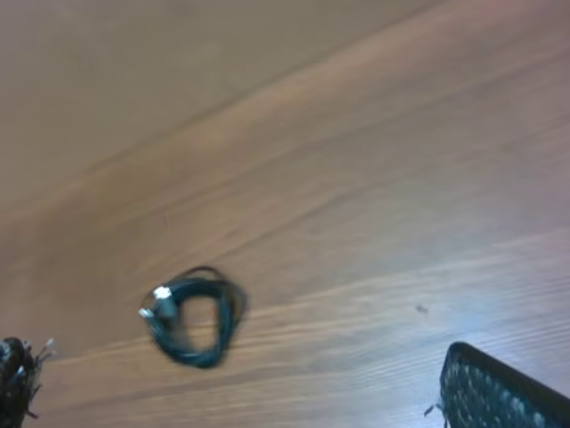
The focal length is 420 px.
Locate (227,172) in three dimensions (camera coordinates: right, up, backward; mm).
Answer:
(-92, 65, -648)

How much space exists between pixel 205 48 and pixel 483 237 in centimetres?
46.4

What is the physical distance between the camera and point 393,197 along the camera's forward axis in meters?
0.517

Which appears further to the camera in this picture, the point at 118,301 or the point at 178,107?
the point at 178,107

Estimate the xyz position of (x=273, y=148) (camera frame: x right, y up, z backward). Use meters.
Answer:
(-0.019, 0.100, -0.633)

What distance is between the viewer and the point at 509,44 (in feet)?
1.791

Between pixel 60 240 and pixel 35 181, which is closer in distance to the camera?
pixel 60 240

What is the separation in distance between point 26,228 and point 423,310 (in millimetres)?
778

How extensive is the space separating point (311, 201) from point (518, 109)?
26.1 cm

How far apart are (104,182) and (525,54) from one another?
697 millimetres

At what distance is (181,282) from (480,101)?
44.9cm

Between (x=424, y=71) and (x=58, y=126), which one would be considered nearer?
(x=424, y=71)

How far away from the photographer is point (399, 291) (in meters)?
0.467

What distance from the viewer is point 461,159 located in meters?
0.504

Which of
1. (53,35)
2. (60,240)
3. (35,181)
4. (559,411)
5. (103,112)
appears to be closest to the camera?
(559,411)

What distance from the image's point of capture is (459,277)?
0.450 metres

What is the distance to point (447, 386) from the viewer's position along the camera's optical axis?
0.321 feet

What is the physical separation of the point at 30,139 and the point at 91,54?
242 millimetres

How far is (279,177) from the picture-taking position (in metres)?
0.602

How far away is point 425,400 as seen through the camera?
41.3cm

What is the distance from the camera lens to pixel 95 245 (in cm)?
70.3

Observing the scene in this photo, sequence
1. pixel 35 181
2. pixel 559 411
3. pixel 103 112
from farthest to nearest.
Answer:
pixel 35 181 → pixel 103 112 → pixel 559 411

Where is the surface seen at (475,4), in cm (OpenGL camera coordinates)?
(26.1, 28.9, -59.4)
